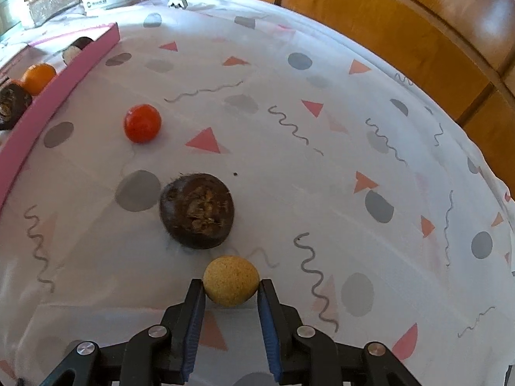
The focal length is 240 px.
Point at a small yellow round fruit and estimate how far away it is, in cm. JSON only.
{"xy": [231, 276], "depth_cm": 10.6}
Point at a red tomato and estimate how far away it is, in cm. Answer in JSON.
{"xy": [143, 123], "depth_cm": 14.8}
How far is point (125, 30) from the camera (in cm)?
23.6
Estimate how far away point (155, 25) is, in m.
0.241
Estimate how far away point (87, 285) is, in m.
0.117
